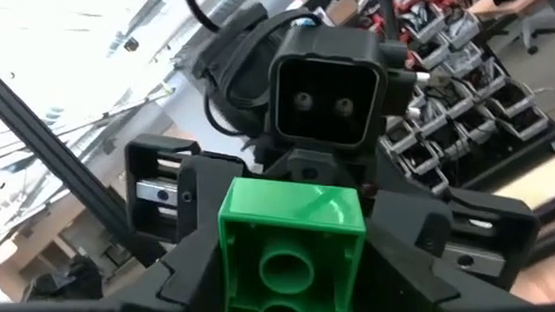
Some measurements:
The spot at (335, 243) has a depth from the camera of 3.5 inches.
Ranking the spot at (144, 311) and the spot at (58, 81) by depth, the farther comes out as the spot at (58, 81).
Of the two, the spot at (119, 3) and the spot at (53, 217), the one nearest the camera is the spot at (119, 3).
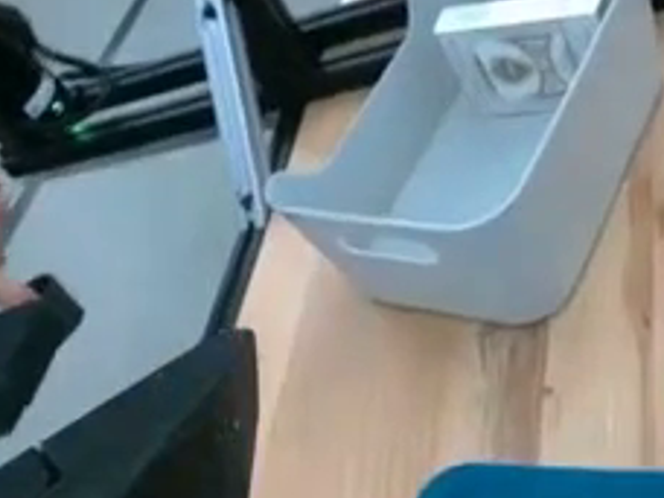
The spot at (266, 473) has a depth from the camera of 17.8 inches.
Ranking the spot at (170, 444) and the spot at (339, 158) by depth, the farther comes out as the spot at (339, 158).
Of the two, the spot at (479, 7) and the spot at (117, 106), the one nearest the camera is the spot at (479, 7).
